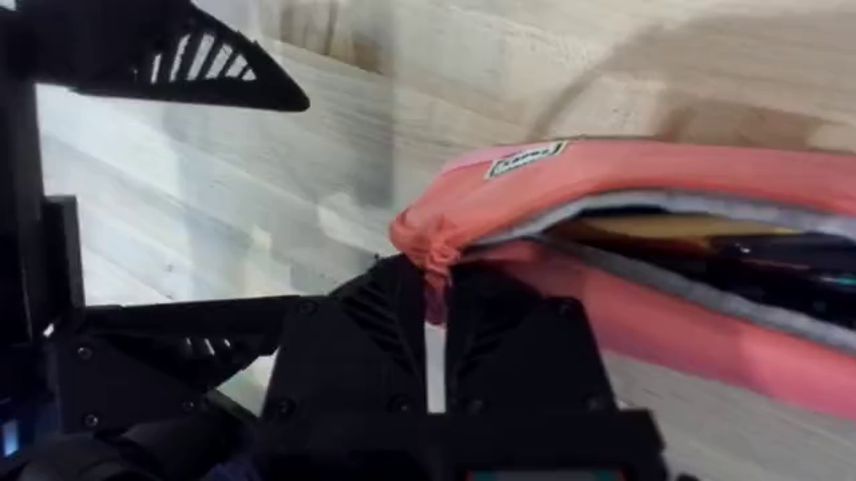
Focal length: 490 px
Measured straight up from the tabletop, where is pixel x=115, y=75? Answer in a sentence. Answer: Its height is 5.3 inches.
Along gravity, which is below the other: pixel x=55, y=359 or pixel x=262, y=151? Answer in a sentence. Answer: It's pixel x=262, y=151.
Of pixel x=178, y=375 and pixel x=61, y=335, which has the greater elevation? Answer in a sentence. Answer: Pixel x=61, y=335 is higher.
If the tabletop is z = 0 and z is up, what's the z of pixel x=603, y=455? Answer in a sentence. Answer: It's 7.3 inches up.
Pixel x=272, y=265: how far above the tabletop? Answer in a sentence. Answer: It's 0.0 inches up.
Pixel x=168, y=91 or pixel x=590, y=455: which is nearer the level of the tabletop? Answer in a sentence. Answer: Pixel x=168, y=91 is lower.
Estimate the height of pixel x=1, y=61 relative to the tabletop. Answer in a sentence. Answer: Its height is 6.4 inches.
